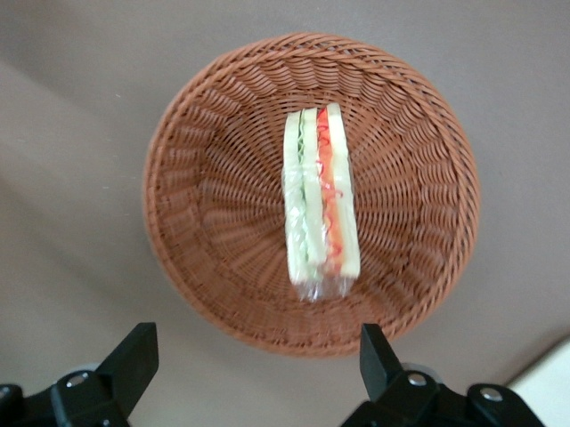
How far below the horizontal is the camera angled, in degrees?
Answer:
72
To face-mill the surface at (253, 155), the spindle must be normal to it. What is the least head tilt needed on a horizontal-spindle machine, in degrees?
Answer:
87
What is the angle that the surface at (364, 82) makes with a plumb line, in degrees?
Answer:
24
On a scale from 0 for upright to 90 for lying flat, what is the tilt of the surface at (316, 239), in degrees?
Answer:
59
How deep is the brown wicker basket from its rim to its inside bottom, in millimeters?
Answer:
45
